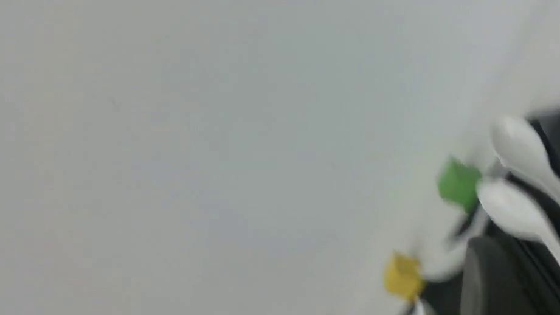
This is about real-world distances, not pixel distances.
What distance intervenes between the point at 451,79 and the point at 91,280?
19.32 inches

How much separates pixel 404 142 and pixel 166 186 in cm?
28.4

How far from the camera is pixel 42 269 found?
0.683m

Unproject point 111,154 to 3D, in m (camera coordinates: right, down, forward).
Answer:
(-0.186, -0.004, 0.627)

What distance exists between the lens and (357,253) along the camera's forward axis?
71.2 centimetres

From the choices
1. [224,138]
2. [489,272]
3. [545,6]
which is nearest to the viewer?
[489,272]

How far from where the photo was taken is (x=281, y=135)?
0.637 meters

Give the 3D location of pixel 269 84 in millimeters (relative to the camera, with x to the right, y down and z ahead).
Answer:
(-11, -81, 609)

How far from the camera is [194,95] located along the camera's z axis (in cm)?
60.7

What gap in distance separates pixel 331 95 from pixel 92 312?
1.325 ft

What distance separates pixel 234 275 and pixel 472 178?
0.327 m

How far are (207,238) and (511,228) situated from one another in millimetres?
369

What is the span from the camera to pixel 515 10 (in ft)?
1.861

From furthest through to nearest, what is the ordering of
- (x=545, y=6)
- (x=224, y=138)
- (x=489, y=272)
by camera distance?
1. (x=224, y=138)
2. (x=545, y=6)
3. (x=489, y=272)

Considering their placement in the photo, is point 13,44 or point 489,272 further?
point 13,44

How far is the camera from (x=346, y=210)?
686 millimetres

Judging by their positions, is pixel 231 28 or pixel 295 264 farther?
pixel 295 264

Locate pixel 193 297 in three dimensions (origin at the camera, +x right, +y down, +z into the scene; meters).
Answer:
(-0.109, 0.179, 0.719)

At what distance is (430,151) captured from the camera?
2.131ft

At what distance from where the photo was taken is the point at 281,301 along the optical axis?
0.740 m

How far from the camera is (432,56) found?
59.8 cm

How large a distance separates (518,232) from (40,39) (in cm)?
49.0
